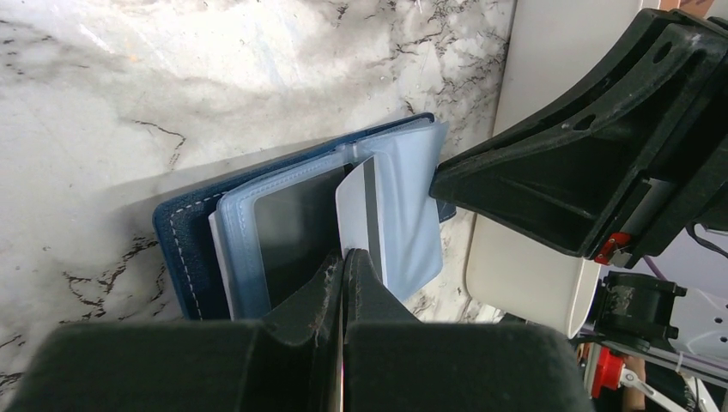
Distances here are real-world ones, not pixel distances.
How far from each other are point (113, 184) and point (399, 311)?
3.26 inches

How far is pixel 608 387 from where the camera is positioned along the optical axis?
1299 millimetres

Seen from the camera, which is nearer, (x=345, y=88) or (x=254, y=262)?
(x=254, y=262)

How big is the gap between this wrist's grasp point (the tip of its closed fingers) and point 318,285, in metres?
0.048

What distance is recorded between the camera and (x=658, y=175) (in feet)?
0.478

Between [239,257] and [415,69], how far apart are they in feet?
0.444

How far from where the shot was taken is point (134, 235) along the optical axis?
0.106 m

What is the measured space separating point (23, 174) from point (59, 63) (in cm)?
2.7

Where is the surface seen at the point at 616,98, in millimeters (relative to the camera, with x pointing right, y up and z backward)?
(96, 43, -142)

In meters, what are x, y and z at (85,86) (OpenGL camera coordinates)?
(-0.070, 0.031, -0.091)

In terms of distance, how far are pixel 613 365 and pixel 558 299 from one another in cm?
138.5

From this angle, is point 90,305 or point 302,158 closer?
point 90,305

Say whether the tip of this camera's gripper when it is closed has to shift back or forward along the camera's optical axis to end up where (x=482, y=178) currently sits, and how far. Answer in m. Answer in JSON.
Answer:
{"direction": "forward", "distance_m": 0.035}

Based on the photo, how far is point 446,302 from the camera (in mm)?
281

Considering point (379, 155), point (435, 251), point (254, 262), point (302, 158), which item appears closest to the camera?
point (254, 262)

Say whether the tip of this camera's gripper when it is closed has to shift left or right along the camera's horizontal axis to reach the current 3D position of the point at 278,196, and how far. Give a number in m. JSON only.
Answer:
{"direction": "left", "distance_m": 0.023}

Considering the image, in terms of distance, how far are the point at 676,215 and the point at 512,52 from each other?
177 mm

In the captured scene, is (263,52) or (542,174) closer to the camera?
(263,52)

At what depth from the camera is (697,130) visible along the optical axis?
13.4 centimetres

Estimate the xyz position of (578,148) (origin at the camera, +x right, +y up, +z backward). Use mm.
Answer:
(91, 27, -159)

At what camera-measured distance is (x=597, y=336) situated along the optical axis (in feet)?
1.503

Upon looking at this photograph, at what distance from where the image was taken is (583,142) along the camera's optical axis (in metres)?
0.157

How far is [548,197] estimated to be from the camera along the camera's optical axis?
17.3cm

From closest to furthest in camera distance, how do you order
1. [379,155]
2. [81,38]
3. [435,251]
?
[81,38]
[379,155]
[435,251]

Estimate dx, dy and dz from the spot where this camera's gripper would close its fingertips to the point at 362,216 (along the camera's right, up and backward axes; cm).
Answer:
(0.5, 1.6, -1.4)

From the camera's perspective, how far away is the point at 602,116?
0.471 ft

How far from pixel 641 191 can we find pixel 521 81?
0.484 ft
